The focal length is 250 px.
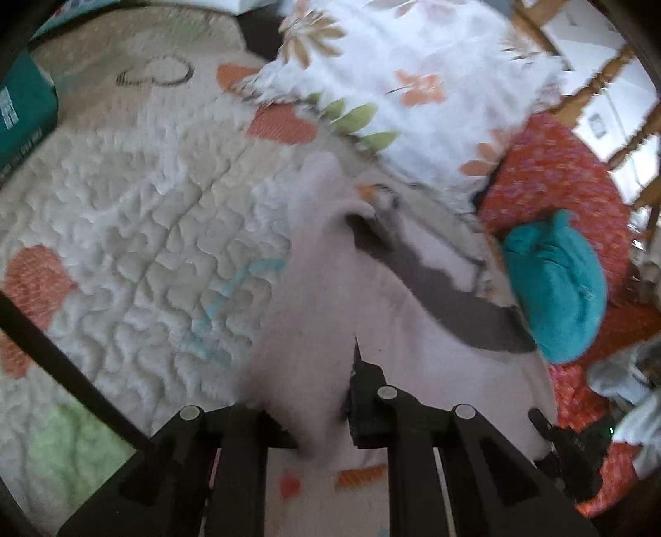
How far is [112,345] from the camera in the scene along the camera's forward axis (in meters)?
0.11

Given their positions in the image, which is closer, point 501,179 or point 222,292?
point 222,292

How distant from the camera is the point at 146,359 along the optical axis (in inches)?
4.78

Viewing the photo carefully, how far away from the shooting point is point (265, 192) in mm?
224

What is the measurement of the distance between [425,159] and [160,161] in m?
0.34

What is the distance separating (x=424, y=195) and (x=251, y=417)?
1.280 feet

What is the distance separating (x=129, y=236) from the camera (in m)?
0.14

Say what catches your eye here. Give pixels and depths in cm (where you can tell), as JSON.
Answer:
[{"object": "quilted cover", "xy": [136, 231], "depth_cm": 14.2}, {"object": "green packet", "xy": [25, 112]}, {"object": "red flowered sheet", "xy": [554, 186]}, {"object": "floral pillow", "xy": [413, 83], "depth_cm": 26.2}]

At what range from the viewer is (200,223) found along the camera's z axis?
179 millimetres

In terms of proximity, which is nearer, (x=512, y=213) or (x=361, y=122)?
(x=361, y=122)

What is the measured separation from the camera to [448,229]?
368mm

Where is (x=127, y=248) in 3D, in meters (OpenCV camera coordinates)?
(-0.137, -0.020, 0.135)

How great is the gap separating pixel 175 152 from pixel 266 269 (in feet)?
0.46

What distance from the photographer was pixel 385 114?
0.963 ft

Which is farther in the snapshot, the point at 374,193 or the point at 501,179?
the point at 501,179

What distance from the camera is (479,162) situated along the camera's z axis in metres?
0.33

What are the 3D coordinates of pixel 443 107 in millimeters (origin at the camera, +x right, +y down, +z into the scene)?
(167, -244, 276)

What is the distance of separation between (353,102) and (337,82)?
38mm
